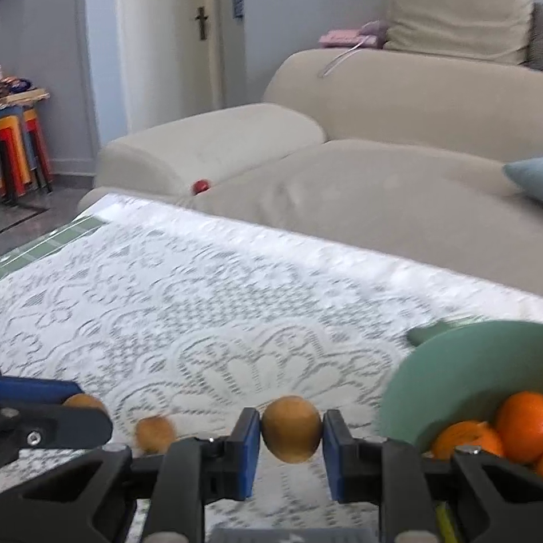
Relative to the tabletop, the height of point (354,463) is 13.9 cm.
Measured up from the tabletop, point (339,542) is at 17.0 cm.
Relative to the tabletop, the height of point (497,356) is 6.2 cm.
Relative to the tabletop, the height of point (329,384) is 0.0 cm.
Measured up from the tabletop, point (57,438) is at 11.0 cm.
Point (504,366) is 5.5 cm above the tabletop.
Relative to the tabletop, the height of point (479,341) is 7.3 cm.
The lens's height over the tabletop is 22.6 cm.
